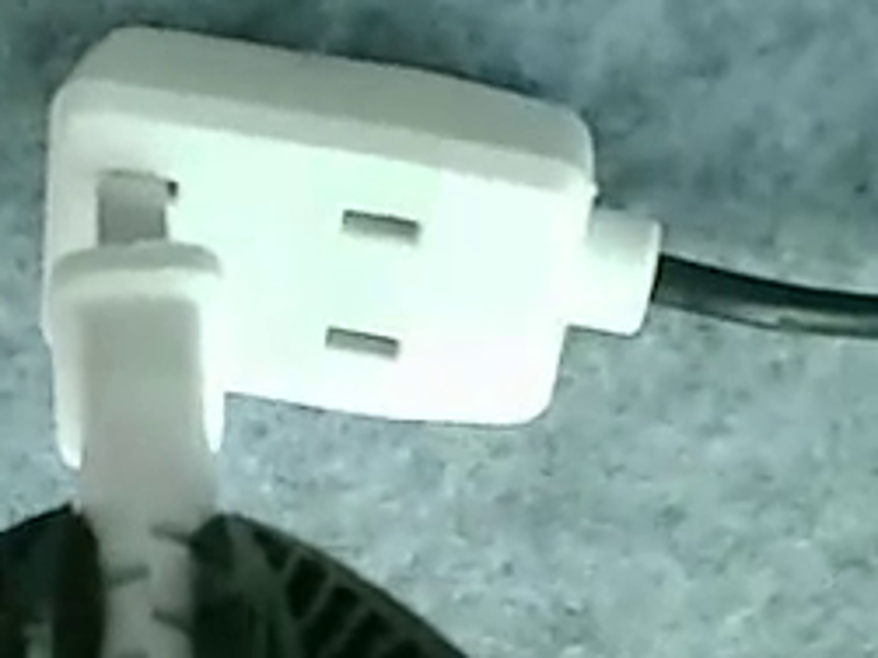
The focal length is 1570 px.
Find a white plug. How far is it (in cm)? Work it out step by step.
Position in the image: (411, 243)
Edge pixels: (51, 189), (652, 285)
Span in pixels = √((652 − 51)² + (285 − 189)²) = 609 px
Physical span ≈ 5.9 cm
Distance from the camera = focal length × physical span ÷ span in pixels = 1570 × 5.9 ÷ 609 = 15.2 cm
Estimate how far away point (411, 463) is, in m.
0.181
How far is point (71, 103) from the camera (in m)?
0.146
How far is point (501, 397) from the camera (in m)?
0.160
